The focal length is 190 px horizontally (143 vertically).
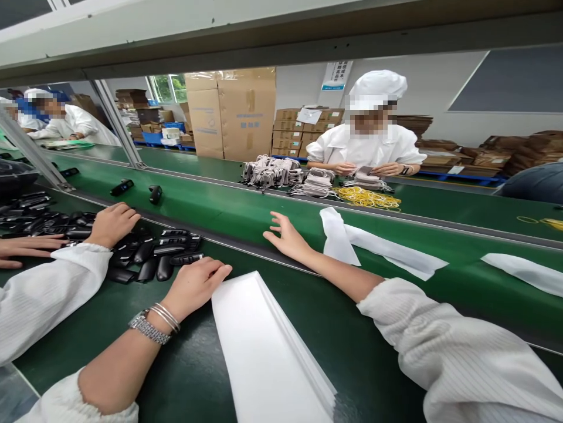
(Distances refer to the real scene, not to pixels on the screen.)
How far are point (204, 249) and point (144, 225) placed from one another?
0.212m

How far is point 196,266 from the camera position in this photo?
11.86 inches

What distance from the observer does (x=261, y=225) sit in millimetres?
524

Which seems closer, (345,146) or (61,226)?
(61,226)

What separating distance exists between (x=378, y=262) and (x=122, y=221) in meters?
0.600

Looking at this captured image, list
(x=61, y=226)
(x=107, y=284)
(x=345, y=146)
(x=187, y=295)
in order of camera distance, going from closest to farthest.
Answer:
(x=187, y=295) → (x=107, y=284) → (x=61, y=226) → (x=345, y=146)

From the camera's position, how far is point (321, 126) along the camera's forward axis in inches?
116.26

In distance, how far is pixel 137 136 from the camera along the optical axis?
3.970 metres

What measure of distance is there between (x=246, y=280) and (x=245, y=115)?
46.56 inches

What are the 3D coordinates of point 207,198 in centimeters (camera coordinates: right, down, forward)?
(-27.2, -6.3, 64.2)

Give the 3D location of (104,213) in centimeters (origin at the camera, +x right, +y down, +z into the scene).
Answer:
(-40.3, 0.6, 35.6)

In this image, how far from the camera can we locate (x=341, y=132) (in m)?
0.983

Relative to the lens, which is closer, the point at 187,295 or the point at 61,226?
the point at 187,295

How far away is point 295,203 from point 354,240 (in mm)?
250

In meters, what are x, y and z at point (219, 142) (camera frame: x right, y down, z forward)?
(-0.372, -0.547, 1.068)

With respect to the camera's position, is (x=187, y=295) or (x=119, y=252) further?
(x=119, y=252)

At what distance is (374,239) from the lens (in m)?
0.470

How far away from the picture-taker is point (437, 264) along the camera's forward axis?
1.466 ft

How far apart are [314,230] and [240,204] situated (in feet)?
0.866

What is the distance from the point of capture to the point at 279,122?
2.861 metres

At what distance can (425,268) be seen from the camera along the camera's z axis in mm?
445

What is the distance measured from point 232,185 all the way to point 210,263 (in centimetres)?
50.7

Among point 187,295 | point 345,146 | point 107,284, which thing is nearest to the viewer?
point 187,295
